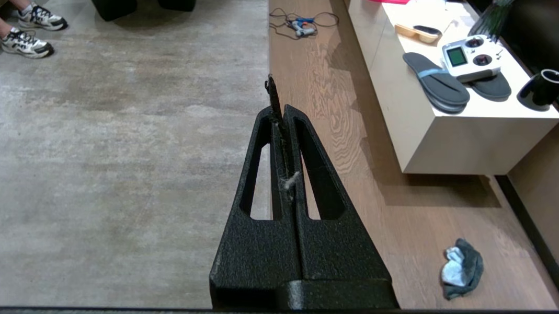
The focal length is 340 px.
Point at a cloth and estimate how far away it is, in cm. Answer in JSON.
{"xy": [464, 267], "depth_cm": 105.5}
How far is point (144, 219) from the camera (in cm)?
119.3
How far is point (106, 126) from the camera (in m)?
1.473
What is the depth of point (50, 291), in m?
1.034
